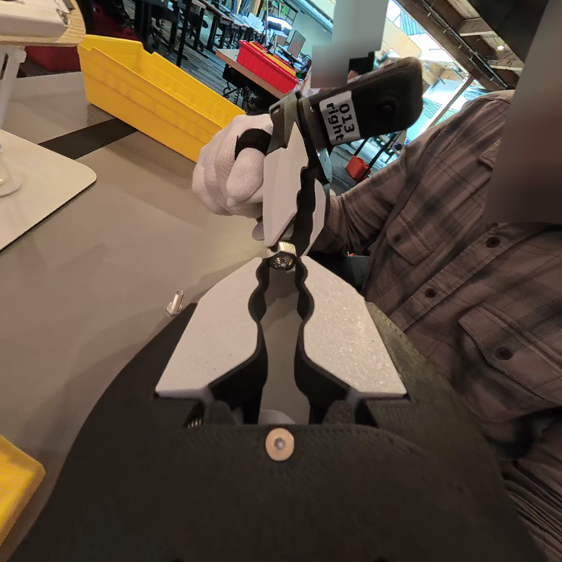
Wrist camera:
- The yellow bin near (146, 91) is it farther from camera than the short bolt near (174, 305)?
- yes
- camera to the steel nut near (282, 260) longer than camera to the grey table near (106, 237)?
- no
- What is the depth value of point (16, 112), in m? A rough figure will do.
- Depth: 0.38 m.
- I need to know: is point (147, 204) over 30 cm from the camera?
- yes
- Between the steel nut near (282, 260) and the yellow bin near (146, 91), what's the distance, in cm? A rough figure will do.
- Close to 54 cm.
